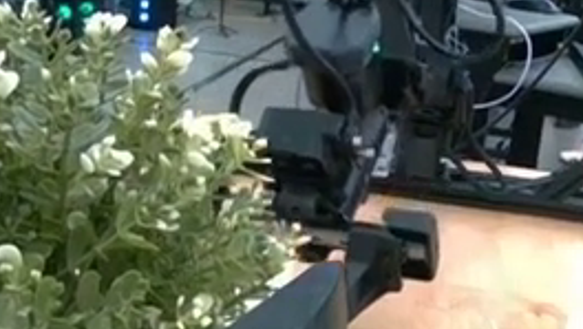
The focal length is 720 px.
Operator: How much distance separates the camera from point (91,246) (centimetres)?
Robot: 19.5 cm.
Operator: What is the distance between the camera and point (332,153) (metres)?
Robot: 0.458 m.
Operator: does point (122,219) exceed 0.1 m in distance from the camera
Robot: Yep.
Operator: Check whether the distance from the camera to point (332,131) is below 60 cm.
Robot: Yep.
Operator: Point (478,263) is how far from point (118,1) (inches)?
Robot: 153.6 in.
